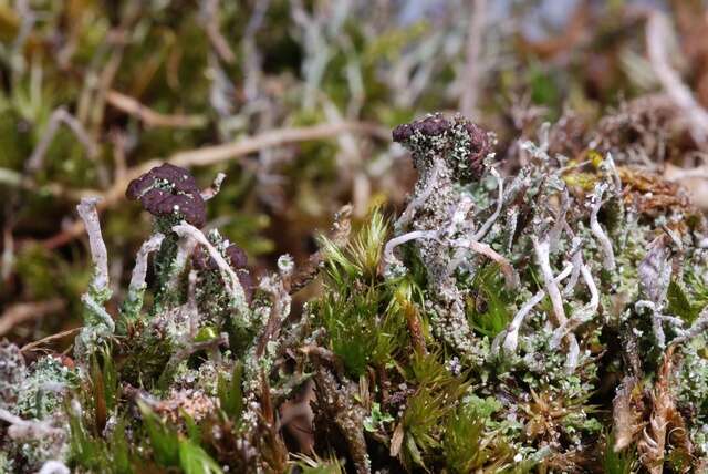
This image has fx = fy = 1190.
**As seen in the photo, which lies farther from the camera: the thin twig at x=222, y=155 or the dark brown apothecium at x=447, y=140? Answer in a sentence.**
I'd go with the thin twig.

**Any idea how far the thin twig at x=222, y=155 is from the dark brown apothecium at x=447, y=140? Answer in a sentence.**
My estimate is 3.8 cm.

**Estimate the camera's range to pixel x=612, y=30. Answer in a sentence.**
Its depth is about 11.7 cm.

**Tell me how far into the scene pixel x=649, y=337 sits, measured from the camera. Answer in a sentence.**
The camera is 5.5 cm from pixel x=649, y=337.

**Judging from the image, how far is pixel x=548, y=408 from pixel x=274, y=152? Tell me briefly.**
Roughly 4.6 cm.

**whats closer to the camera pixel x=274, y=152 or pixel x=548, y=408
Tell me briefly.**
Looks like pixel x=548, y=408.

